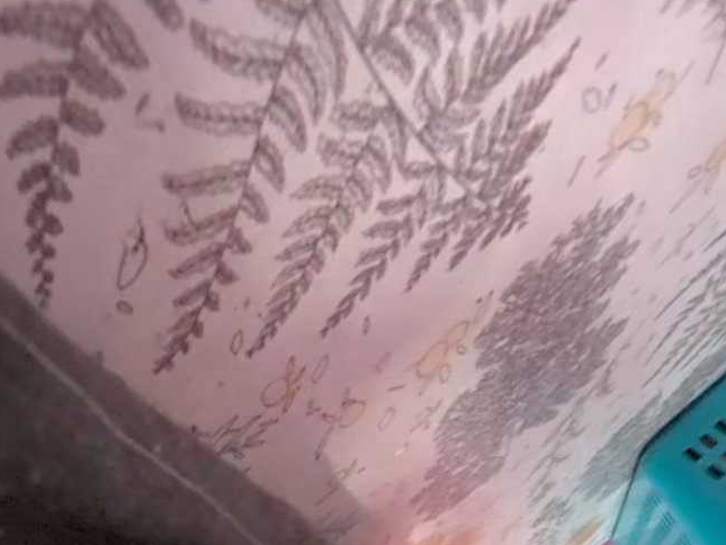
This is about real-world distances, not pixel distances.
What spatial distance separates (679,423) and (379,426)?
12.46 inches

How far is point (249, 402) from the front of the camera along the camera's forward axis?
13.7cm

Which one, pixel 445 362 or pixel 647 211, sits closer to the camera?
pixel 445 362

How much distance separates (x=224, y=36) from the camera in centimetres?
8.7

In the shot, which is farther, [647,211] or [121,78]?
[647,211]

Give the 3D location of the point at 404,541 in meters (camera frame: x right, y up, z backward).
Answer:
(0.013, -0.090, -0.268)

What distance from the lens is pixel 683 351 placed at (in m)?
0.36

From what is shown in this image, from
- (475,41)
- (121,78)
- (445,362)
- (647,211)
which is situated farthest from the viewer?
(647,211)

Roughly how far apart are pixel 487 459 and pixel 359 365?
127mm

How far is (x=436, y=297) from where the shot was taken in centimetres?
16.4

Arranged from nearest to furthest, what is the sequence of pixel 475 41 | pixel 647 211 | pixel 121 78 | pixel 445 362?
pixel 121 78 < pixel 475 41 < pixel 445 362 < pixel 647 211

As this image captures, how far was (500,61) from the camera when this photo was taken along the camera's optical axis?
0.13m

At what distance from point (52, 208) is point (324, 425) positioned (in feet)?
0.31

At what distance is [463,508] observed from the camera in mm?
292

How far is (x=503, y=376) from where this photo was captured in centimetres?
22.4

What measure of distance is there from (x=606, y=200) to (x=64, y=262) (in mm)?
137

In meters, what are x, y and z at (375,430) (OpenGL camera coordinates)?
(0.002, -0.037, -0.185)

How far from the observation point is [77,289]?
9.2 centimetres

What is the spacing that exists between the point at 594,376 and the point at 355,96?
20.7cm

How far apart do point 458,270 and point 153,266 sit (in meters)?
0.08

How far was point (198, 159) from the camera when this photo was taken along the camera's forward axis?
0.09 m

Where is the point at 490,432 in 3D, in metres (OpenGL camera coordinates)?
(0.038, -0.049, -0.249)
